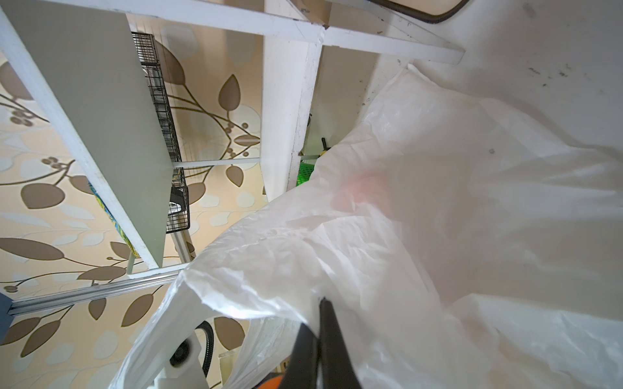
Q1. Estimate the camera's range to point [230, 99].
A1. I'd estimate 0.543 m.

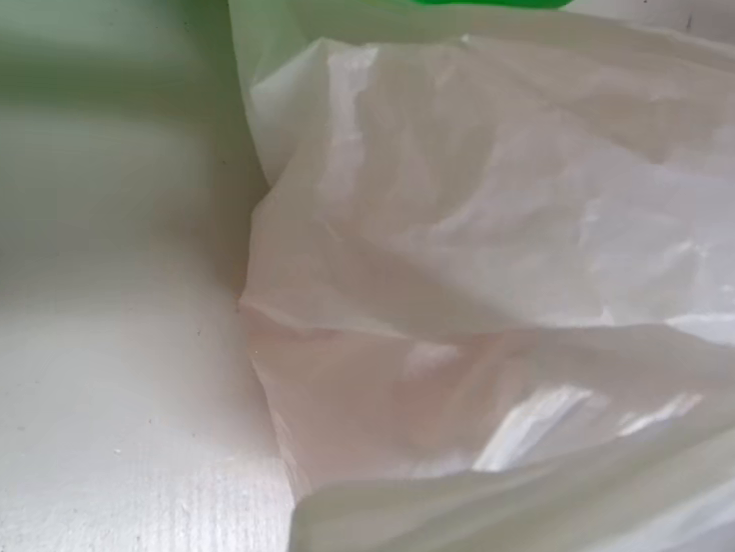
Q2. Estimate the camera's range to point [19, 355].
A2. I'd estimate 0.194 m.

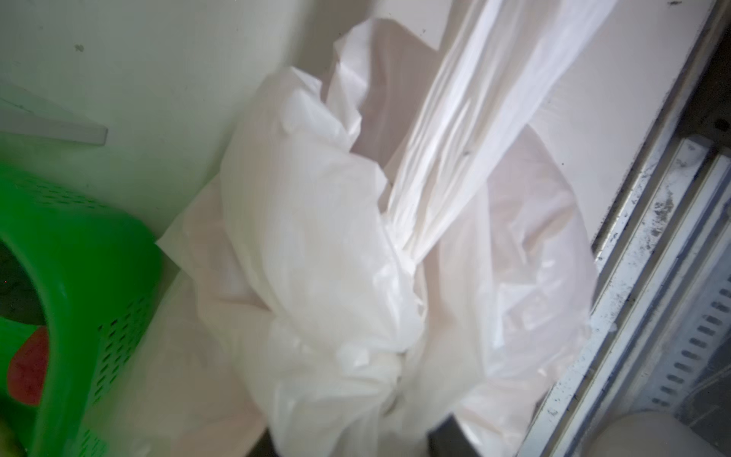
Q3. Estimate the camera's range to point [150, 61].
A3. I'd estimate 0.173 m.

